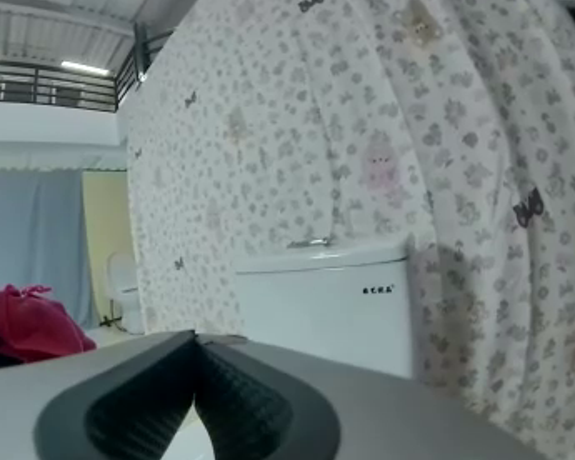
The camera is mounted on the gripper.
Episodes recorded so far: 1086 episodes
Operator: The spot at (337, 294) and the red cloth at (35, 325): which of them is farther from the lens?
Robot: The spot at (337, 294)
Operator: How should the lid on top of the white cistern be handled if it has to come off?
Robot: Lift it slowly with a firm grip.
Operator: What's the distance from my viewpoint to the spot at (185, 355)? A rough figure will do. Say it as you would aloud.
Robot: Ninety-three millimetres
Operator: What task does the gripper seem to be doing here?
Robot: It seems to be working at a toilet, perhaps cleaning it or handling part of it, though the exact task isn't clear.
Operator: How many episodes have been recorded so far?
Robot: So far, 1086 episodes have been recorded.
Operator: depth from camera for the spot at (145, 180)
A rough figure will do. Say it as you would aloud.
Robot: One thousand one hundred ninety-seven millimetres
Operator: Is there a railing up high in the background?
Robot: Yes, there is a dark railing along the upper level.
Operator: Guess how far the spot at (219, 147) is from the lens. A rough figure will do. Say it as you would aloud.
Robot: Eight hundred fifty-four millimetres
